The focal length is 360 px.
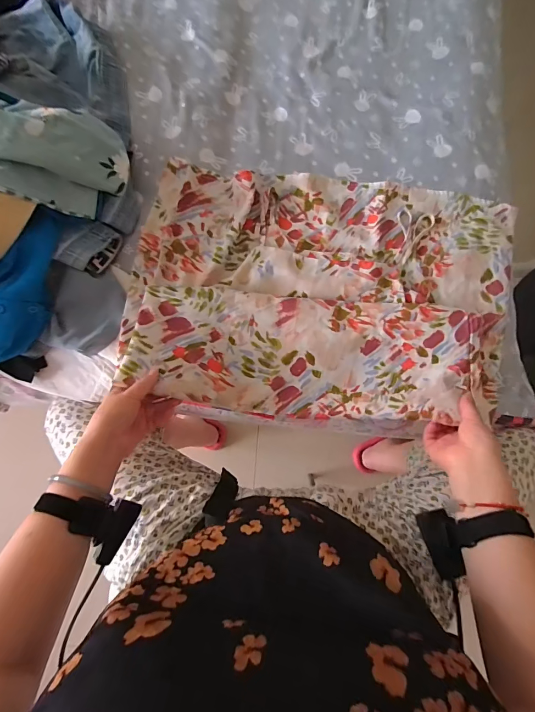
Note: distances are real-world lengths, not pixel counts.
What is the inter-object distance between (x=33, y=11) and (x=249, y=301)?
2.141ft

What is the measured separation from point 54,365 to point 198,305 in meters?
0.244

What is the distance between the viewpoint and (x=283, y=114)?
634 mm

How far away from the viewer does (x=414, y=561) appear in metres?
0.450

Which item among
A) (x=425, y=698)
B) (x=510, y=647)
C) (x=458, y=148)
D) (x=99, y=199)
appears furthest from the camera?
(x=458, y=148)

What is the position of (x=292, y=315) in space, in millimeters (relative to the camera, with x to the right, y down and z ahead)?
(38, -62, 544)

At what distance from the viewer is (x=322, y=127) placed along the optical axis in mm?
625

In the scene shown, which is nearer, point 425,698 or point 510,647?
point 425,698

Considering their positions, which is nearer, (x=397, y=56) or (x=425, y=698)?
(x=425, y=698)

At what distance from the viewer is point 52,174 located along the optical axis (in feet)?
1.594

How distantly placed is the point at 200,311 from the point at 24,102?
1.269 feet

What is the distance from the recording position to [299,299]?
0.549 meters

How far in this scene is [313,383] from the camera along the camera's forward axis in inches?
21.92

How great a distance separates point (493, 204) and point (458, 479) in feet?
1.481

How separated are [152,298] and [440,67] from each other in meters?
0.654

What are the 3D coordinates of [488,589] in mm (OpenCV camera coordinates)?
(216, 228, 347)

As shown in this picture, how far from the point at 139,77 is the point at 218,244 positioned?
358mm

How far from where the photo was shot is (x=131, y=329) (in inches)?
20.76

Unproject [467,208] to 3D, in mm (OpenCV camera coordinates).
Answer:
(327, -241, 581)

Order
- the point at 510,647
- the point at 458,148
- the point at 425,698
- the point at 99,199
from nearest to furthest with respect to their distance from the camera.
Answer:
the point at 425,698 < the point at 510,647 < the point at 99,199 < the point at 458,148

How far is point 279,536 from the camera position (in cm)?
31.1

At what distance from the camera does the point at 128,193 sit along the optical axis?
22.23 inches
